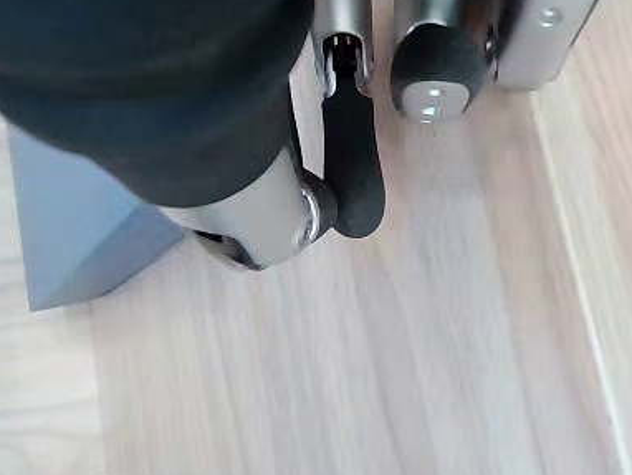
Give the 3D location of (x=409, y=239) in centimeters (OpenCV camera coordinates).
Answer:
(2.8, 0.0, 15.6)

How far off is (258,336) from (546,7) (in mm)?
172

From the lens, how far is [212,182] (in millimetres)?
80

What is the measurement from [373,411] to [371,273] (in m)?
0.045

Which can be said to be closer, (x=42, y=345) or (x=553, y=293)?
(x=553, y=293)

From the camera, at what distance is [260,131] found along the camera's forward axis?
0.247ft

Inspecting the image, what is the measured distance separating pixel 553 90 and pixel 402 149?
0.045 m

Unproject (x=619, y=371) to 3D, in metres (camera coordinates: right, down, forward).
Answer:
(0.067, 0.029, 0.117)

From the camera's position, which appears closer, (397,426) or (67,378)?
(397,426)

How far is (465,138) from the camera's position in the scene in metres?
0.136

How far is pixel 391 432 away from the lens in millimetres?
169

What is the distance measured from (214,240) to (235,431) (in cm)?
16.7

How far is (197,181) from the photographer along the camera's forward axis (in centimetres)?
7.8

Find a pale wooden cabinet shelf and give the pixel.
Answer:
(474,411)

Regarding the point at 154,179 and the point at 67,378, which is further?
the point at 67,378

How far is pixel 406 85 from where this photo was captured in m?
0.111

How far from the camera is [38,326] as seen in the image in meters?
0.395

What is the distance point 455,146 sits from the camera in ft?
0.455

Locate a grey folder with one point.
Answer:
(76, 227)
